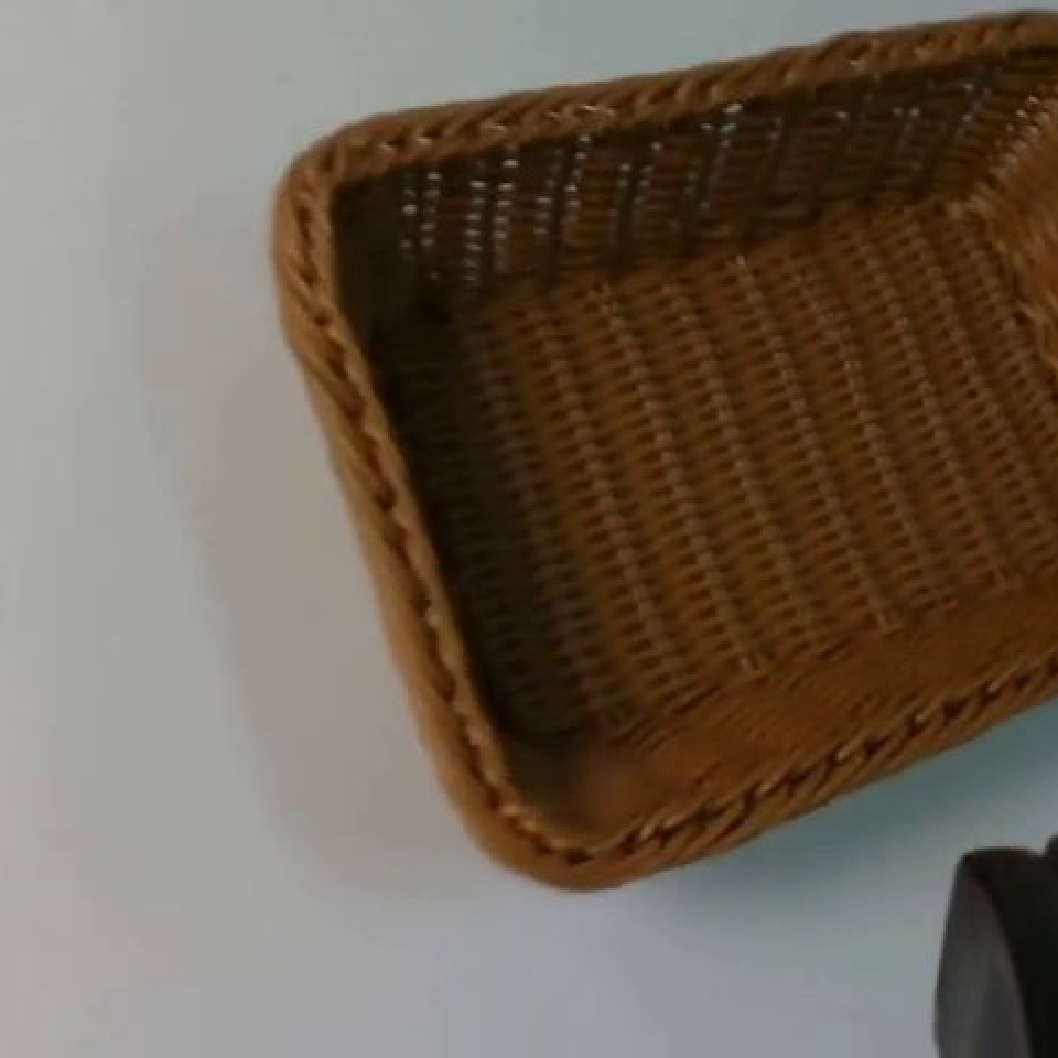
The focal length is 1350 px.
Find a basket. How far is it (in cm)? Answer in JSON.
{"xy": [380, 477], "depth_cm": 33.5}
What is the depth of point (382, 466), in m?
0.34
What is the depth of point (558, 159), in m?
0.39
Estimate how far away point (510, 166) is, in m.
0.38
